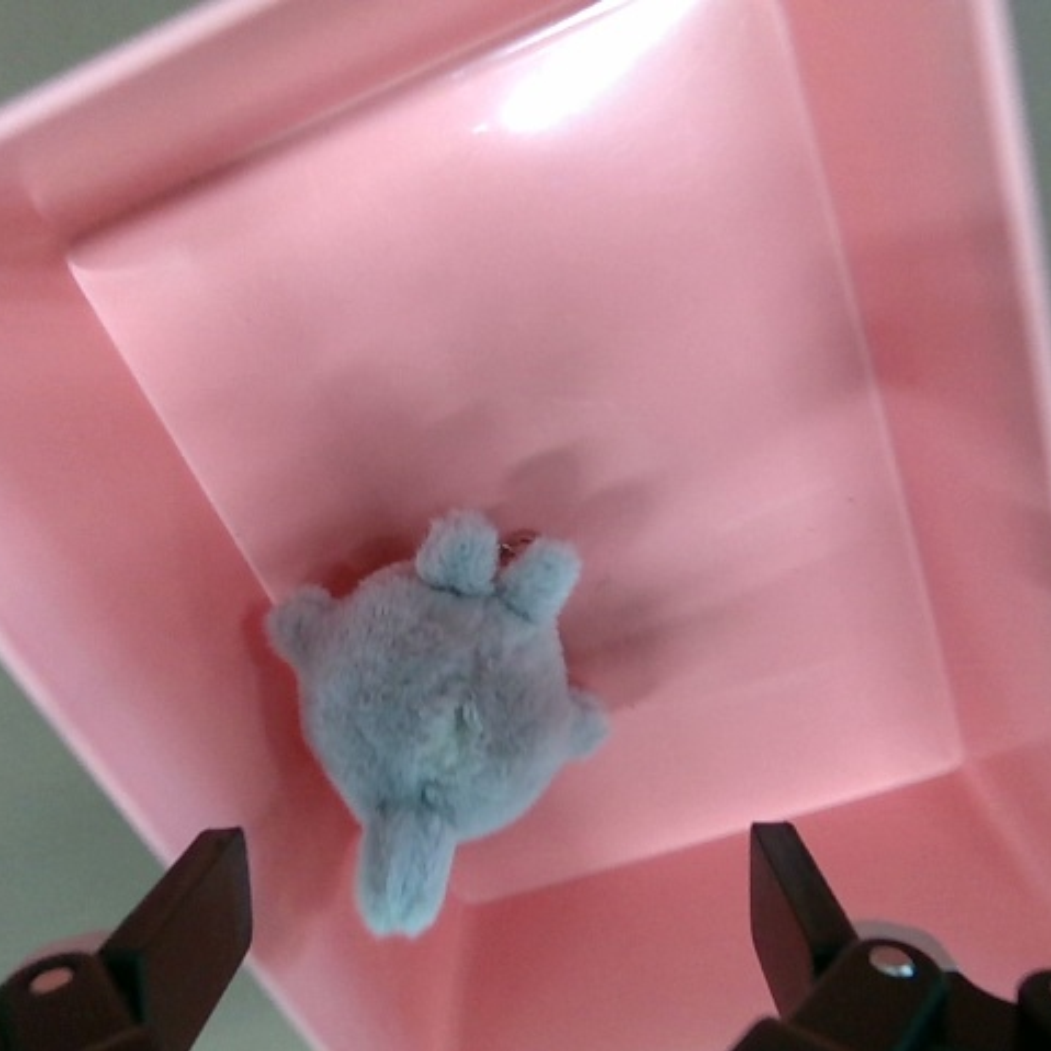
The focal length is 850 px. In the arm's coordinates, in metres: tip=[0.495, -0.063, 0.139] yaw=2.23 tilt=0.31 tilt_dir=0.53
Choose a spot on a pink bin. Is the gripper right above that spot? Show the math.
Pink bin: at (665, 284)
Where the gripper would land: (529, 584)
Gap right in the image ≈ 0.041 m
Gap up in the image ≈ 0.084 m
Image right, in the arm's axes = (cos(yaw), sin(yaw)) = (cos(2.23), sin(2.23)) = (-0.612, 0.790)
Image up, in the arm's axes = (-sin(yaw), cos(yaw)) = (-0.790, -0.612)
Move = gap right * image right + gap up * image up = 0.041 * (-0.612, 0.790) + 0.084 * (-0.790, -0.612) = (-0.091, -0.019) m
Target = tip + move = (0.495, -0.063) + (-0.091, -0.019) = (0.404, -0.082) m
Distance to move = sqrt((-0.091)^2 + (-0.019)^2) = 0.093 m
Lined up (within 0.02 m)? 0.093 >= 0.02, so no
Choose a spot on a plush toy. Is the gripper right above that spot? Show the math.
Plush toy: at (442, 707)
Where the gripper would land: (529, 584)
Gap right in the image ≈ -0.024 m
Gap up in the image ≈ -0.026 m
Image right, in the arm's axes = (cos(yaw), sin(yaw)) = (cos(2.23), sin(2.23)) = (-0.612, 0.790)
Image up, in the arm's axes = (-sin(yaw), cos(yaw)) = (-0.790, -0.612)
Move = gap right * image right + gap up * image up = -0.024 * (-0.612, 0.790) + (-0.026) * (-0.790, -0.612) = (0.035, -0.003) m
Target = tip + move = (0.495, -0.063) + (0.035, -0.003) = (0.530, -0.066) m
Distance to move = sqrt(0.035^2 + (-0.003)^2) = 0.035 m
Lined up (within 0.02 m)? 0.035 >= 0.02, so no
